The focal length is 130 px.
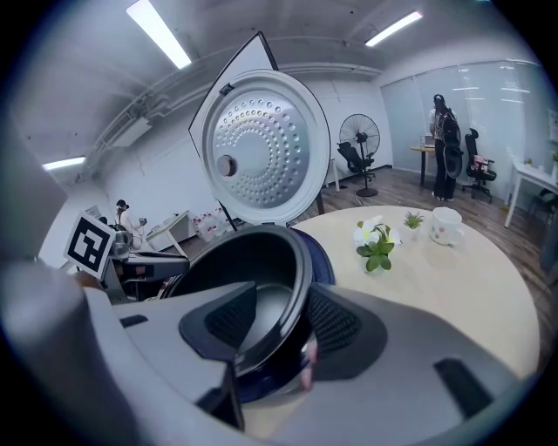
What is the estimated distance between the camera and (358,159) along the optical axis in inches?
99.62

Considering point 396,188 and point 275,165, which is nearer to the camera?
point 275,165

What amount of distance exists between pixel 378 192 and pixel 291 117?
2.751 m

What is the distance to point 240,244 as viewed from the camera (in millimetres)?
166

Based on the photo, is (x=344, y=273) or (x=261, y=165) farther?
(x=344, y=273)

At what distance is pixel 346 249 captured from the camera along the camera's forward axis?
0.415m

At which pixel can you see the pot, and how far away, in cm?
[235,270], 17.3 cm

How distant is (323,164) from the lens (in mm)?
159

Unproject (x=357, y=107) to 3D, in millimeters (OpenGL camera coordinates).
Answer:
(1892, 2888, -2466)

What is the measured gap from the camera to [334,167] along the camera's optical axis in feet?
8.573

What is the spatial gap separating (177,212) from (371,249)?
376.6cm

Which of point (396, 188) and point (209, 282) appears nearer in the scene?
point (209, 282)

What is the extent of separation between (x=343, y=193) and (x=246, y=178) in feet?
9.004

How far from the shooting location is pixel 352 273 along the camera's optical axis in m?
0.329

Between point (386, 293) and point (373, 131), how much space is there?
8.199 ft

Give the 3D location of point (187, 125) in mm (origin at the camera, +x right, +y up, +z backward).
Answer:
(-2059, 2048, -2069)

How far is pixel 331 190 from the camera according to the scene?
116.56 inches

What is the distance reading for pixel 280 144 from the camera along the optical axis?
0.182m
